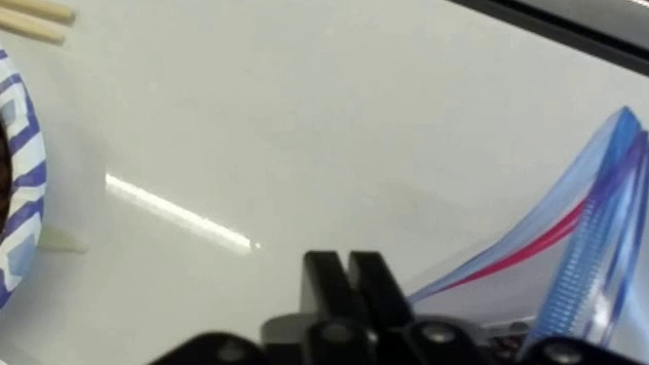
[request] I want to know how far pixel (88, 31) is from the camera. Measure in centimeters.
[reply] 29.8 cm.
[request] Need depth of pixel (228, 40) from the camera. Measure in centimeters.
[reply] 29.7 cm.
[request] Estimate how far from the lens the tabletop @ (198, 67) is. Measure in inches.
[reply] 11.7 in.
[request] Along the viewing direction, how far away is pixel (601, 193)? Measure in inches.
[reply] 8.5 in.
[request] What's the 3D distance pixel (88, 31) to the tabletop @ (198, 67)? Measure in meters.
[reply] 0.048 m.
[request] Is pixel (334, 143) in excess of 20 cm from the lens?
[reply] Yes.
